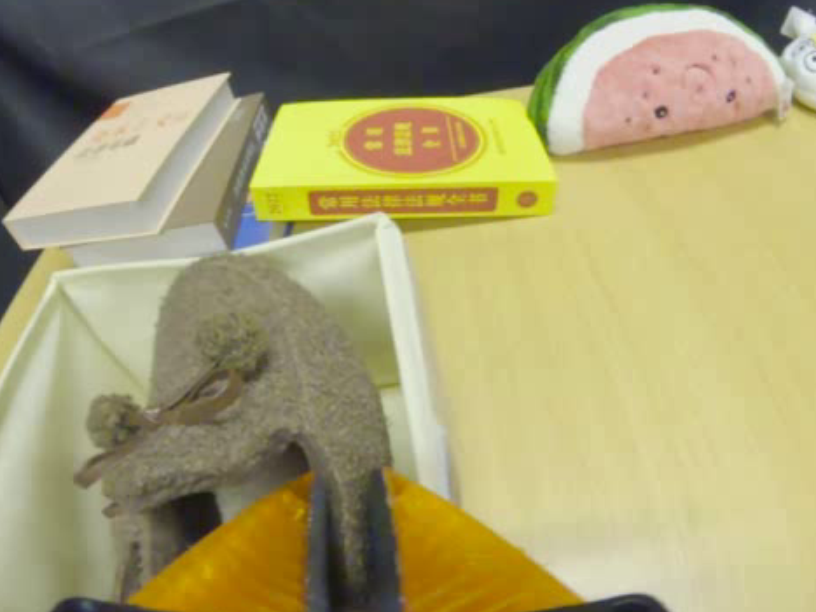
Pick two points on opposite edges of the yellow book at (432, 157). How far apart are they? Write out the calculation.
Physical span ≈ 26.4 cm
Opposite edges: (258, 161), (547, 155)
Span in the image = √((547 - 258)² + (161 - 155)²) = 289 px
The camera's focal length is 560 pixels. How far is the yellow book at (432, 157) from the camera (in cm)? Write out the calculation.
Distance = focal length × physical span / span in the image = 560 × 26.4 / 289 = 51.2 cm
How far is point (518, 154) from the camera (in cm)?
50.0
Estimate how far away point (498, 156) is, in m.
0.50
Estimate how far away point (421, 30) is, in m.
0.76
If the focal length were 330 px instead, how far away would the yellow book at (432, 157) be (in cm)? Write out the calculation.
Distance = focal length × physical span / span in the image = 330 × 26.4 / 289 = 30.1 cm
